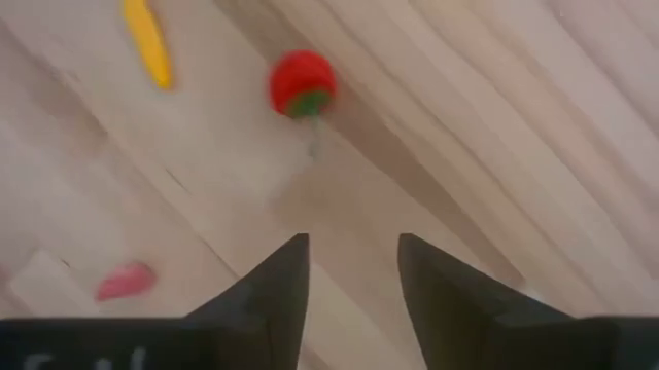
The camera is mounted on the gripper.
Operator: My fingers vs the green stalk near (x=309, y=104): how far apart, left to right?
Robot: Left by 0.020 m
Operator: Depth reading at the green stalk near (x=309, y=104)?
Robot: ~0.182 m
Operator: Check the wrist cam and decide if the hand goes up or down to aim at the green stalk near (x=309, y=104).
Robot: Up
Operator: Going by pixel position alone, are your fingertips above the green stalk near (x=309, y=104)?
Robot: No
